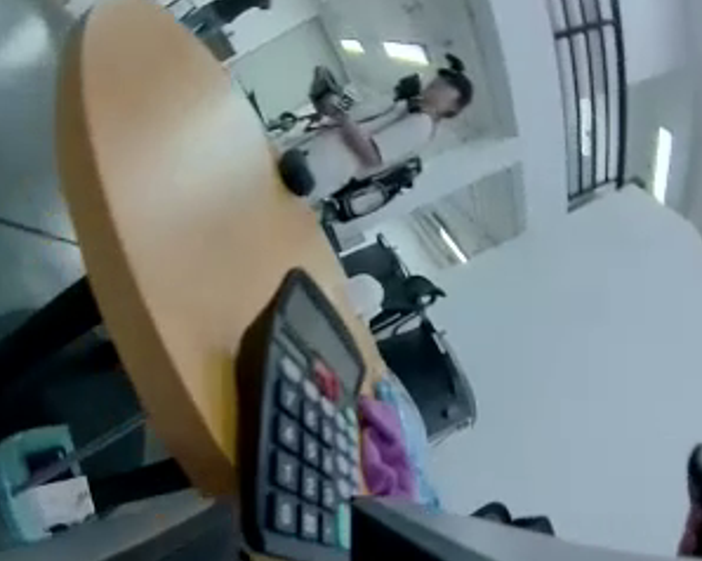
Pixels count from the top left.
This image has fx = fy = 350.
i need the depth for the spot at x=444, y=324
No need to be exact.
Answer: 285 centimeters
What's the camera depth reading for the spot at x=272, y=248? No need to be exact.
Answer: 37 centimeters
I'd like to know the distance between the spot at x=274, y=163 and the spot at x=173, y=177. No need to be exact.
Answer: 53 centimeters
